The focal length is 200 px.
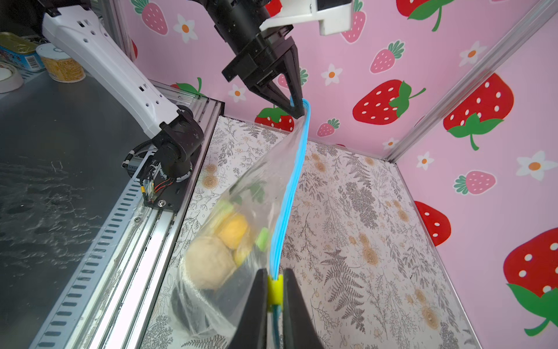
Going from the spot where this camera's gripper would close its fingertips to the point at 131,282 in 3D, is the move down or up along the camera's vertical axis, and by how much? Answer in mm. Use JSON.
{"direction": "down", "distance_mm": 132}

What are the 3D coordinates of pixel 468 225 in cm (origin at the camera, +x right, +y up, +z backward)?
(54.7, -15.0, -55.4)

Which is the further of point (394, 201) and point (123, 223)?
point (394, 201)

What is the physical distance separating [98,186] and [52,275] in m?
0.159

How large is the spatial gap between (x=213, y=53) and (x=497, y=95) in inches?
32.45

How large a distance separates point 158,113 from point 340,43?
50.5 cm

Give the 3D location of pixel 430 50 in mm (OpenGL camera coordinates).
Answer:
(445, 320, -561)

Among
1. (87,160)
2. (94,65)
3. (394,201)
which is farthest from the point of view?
(394,201)

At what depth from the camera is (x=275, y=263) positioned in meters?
0.089

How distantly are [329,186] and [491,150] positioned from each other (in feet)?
1.465

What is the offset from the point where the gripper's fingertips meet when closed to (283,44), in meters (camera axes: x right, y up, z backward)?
(0.010, 0.182, -0.126)

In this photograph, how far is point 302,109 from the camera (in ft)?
0.884

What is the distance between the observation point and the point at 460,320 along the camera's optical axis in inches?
18.90

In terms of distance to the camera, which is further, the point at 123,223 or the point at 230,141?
the point at 230,141

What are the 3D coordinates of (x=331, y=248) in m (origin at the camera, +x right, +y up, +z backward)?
(0.140, -0.186, -0.490)

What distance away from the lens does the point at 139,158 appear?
1.509 ft

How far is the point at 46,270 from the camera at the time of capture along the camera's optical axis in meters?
0.310

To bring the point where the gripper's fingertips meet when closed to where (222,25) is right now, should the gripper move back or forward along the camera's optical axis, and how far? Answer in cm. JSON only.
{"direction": "forward", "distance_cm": 12.1}

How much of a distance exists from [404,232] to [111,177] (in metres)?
0.788

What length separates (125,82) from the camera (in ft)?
1.059

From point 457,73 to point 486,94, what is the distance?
99 millimetres

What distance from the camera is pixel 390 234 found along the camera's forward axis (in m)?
0.575

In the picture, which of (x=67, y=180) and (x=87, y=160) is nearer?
(x=67, y=180)

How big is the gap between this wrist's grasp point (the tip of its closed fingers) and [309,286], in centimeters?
38.3

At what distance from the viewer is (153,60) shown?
1.996ft

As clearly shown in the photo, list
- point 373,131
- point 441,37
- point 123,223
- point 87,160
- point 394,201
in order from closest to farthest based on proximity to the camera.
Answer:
point 123,223
point 87,160
point 441,37
point 394,201
point 373,131

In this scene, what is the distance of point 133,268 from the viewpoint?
0.348 m
